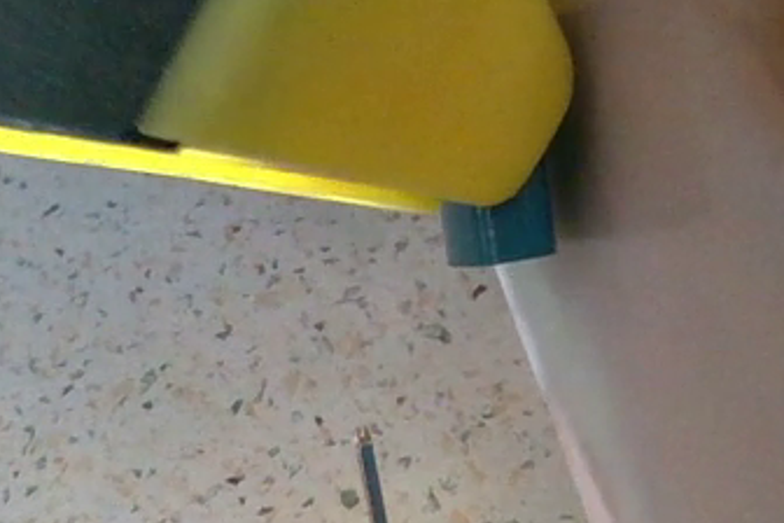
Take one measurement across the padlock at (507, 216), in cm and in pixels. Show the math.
Real span ≈ 1.1 cm
Edges: (444, 226), (553, 210)
Span in the image = √((553 − 444)² + (226 − 210)²) = 110 px
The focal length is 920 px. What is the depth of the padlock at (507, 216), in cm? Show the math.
Depth = focal length × real span ÷ span in the image = 920 × 1.1 ÷ 110 = 9.2 cm
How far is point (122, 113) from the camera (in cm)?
5.9
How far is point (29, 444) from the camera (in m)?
0.186
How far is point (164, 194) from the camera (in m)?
0.209
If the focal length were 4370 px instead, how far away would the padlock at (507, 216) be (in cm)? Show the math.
Depth = focal length × real span ÷ span in the image = 4370 × 1.1 ÷ 110 = 43.7 cm
